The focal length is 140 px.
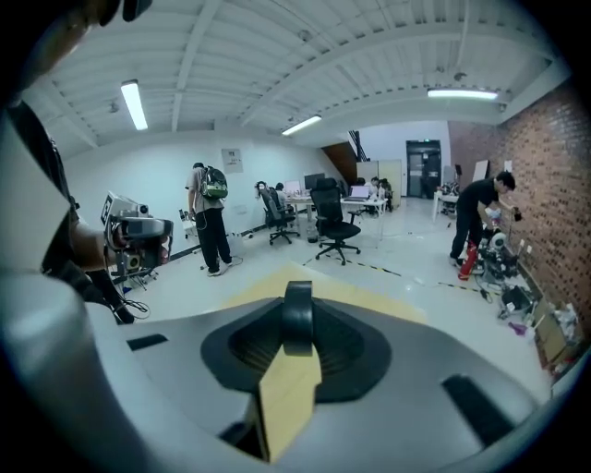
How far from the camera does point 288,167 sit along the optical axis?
427.5 centimetres

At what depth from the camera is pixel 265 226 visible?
12.899 feet

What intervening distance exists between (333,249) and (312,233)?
51.8 centimetres

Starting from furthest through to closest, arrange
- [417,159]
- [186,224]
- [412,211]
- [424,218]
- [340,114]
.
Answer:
[417,159]
[412,211]
[424,218]
[340,114]
[186,224]

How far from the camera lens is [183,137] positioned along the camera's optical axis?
2.121 m

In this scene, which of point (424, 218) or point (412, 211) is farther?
point (412, 211)

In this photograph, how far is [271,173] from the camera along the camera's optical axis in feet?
12.552

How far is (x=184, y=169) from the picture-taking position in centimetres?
230.8

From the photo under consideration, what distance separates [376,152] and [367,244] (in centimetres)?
624.9

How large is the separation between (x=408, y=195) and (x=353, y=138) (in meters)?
4.181

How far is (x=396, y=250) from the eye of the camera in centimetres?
190.2

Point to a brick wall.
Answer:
(554, 186)

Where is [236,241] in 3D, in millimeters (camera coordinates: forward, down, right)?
(2487, 149, -1141)

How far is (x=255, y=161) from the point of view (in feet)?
11.159

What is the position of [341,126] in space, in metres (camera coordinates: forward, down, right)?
(3.228, -2.998, 1.211)

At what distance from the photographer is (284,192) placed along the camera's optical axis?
3.638m

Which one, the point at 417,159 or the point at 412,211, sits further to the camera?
the point at 417,159

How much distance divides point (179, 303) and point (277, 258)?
154.5cm
